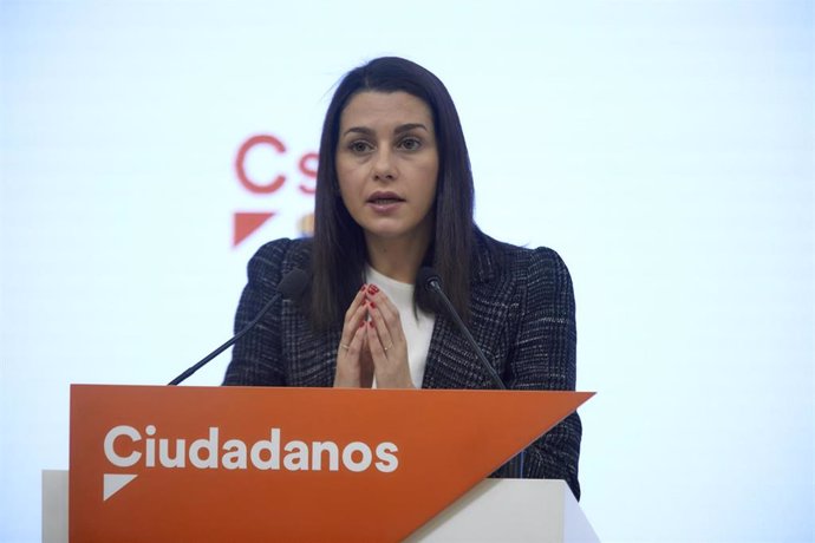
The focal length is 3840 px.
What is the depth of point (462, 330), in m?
4.30
